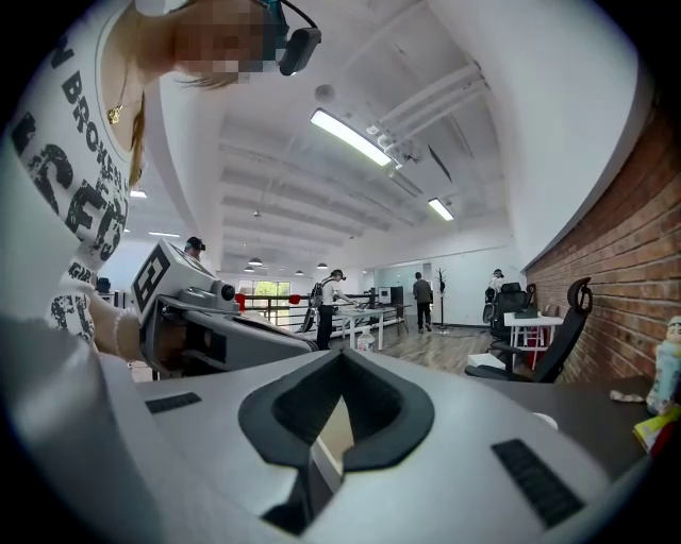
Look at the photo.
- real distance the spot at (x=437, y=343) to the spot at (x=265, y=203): 5.72 meters
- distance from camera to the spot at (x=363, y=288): 5.65 meters
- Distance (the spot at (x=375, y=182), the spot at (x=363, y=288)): 3.52 meters
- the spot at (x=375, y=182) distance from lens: 3.38 meters
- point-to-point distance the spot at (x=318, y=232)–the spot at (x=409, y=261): 3.50 meters
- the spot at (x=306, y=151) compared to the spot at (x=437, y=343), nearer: The spot at (x=306, y=151)
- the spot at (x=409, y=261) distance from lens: 5.37 meters
